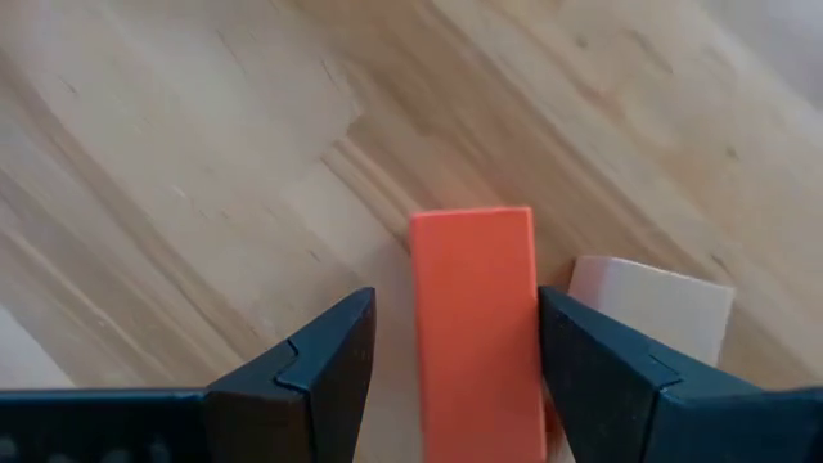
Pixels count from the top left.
Which one's closer to my fingers, the red block at (475, 327) or the plain wood block at (656, 315)? -> the red block
